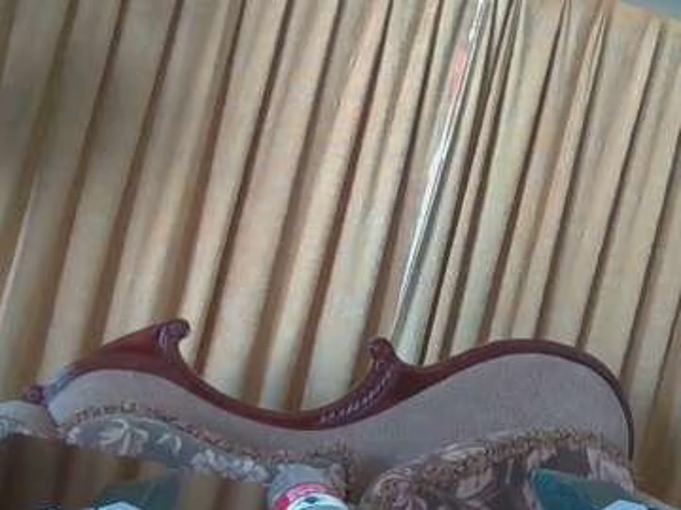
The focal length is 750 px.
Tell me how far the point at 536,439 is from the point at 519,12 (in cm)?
161.0

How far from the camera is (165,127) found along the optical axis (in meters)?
2.532

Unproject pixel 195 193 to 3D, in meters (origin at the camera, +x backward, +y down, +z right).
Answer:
(-2.547, -0.207, -0.492)

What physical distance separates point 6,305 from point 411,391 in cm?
137.7

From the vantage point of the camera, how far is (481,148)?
2.714 m

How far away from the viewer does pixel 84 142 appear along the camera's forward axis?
2.488 metres

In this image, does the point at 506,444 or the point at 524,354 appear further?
the point at 524,354

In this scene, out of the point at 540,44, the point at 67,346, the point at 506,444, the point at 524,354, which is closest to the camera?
the point at 506,444

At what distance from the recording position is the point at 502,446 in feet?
6.105

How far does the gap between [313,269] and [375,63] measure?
748 millimetres

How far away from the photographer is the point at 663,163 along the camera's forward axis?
2.839m

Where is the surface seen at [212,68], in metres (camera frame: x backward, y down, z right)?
(-2.563, -0.627, -0.432)

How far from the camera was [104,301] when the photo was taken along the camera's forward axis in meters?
2.511

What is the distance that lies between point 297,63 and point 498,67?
72.4 cm

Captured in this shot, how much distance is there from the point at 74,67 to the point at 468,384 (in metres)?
1.631

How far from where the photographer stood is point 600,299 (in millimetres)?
2782

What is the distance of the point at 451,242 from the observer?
2.684 metres

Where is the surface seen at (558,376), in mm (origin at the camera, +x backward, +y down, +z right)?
(-2116, 348, 621)

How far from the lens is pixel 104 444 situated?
1638 millimetres

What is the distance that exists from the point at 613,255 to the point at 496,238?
0.459 metres

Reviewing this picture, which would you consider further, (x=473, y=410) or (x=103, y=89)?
(x=103, y=89)

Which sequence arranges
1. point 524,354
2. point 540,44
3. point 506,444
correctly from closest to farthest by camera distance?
point 506,444
point 524,354
point 540,44

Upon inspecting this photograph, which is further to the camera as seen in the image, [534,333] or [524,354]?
[534,333]
